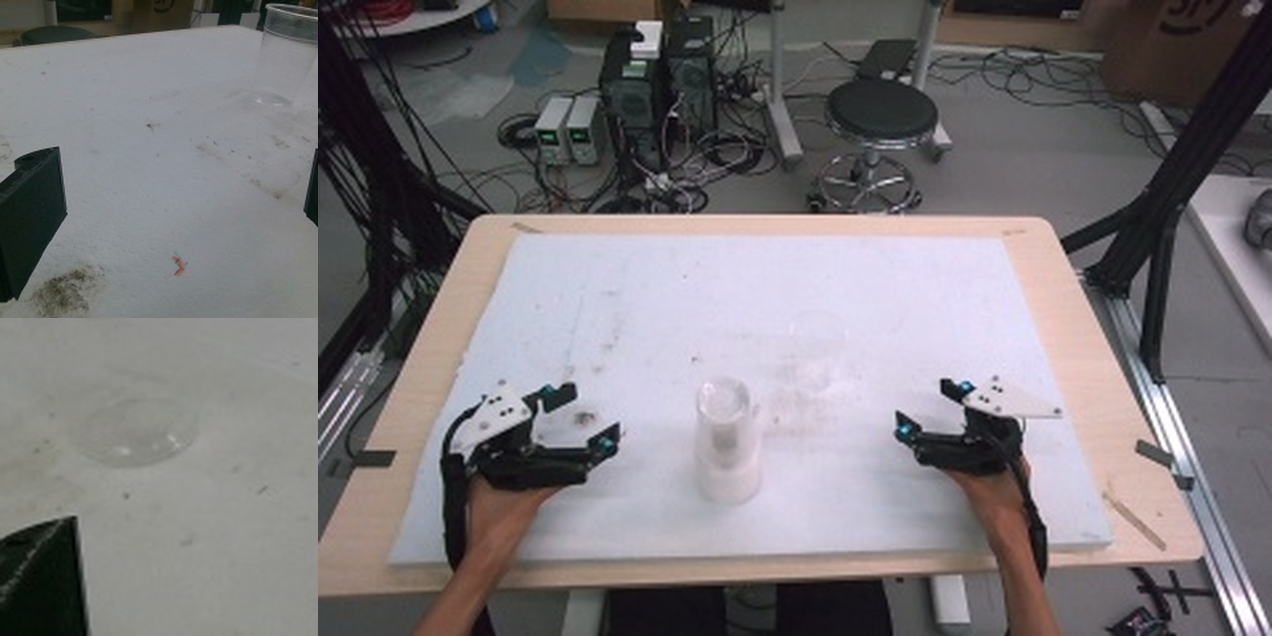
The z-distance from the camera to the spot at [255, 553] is 17.3 cm.
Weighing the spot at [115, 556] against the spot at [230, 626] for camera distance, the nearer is the spot at [230, 626].
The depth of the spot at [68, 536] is 10.0 cm.
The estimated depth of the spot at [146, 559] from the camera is 17.8 cm.
